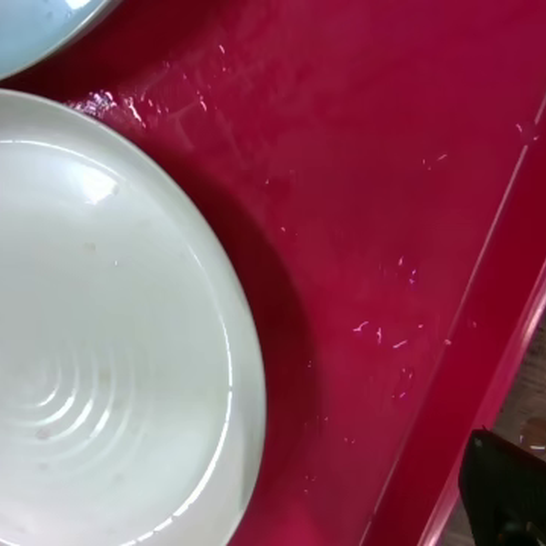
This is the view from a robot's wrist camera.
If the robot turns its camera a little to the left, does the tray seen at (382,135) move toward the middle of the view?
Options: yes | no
no
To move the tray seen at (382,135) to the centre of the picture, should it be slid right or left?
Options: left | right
left
